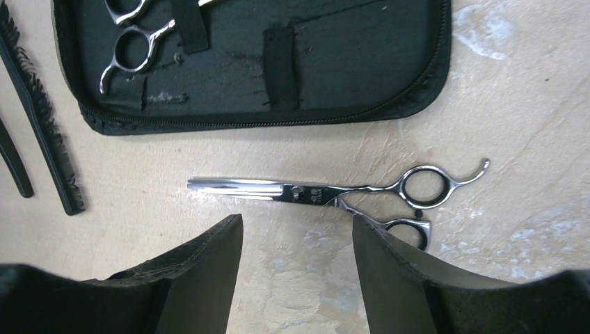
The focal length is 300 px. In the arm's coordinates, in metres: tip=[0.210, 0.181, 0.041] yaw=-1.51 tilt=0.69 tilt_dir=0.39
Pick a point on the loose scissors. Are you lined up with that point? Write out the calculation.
Loose scissors: pixel (306, 191)
Spot straight below the gripper: (310, 208)
Gap right in the image ~ -0.002 m
Gap up in the image ~ 0.010 m
Image right, in the arm's axes = (cos(yaw), sin(yaw)) = (cos(-1.51), sin(-1.51)) = (0.061, -0.998)
Image up, in the arm's axes = (-sin(yaw), cos(yaw)) = (0.998, 0.061)
Move = gap right * image right + gap up * image up = -0.002 * (0.061, -0.998) + 0.010 * (0.998, 0.061) = (0.010, 0.003) m
Goal = tip + move = (0.210, 0.181) + (0.010, 0.003) = (0.220, 0.184) m
Distance to move = sqrt(0.010**2 + 0.003**2) = 0.010 m
Lined up (within 0.02 m)? 0.010 < 0.02, so yes
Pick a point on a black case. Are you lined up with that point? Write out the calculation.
Black case: pixel (361, 62)
Spot straight below the gripper: (310, 208)
Gap right in the image ~ 0.028 m
Gap up in the image ~ 0.078 m
Image right, in the arm's axes = (cos(yaw), sin(yaw)) = (cos(-1.51), sin(-1.51)) = (0.061, -0.998)
Image up, in the arm's axes = (-sin(yaw), cos(yaw)) = (0.998, 0.061)
Move = gap right * image right + gap up * image up = 0.028 * (0.061, -0.998) + 0.078 * (0.998, 0.061) = (0.080, -0.023) m
Goal = tip + move = (0.210, 0.181) + (0.080, -0.023) = (0.290, 0.158) m
Distance to move = sqrt(0.080**2 + (-0.023)**2) = 0.083 m
Lined up (within 0.02 m)? 0.083 >= 0.02, so no
